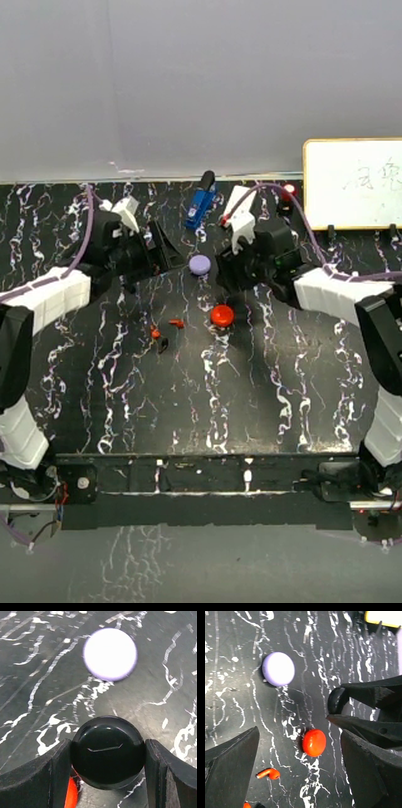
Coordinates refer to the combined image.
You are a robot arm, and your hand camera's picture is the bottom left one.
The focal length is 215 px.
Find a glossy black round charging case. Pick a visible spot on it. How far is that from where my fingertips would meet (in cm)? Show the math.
Where the fingertips would meet: pixel (109, 742), depth ≈ 14.9 cm
Glossy black round charging case: pixel (107, 751), depth ≈ 13.2 cm
Ahead = object depth − fingertip depth = 13.2 − 14.9 = -1.7 cm
Right of the fingertips ≈ 0.0 cm
Down from the fingertips ≈ 0.4 cm
Distance = √(ahead² + right² + down²) = √((-1.7)² + 0.0² + 0.4²) = 1.7 cm
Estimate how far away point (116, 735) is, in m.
0.131
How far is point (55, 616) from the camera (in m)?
0.221
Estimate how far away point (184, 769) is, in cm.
8.9
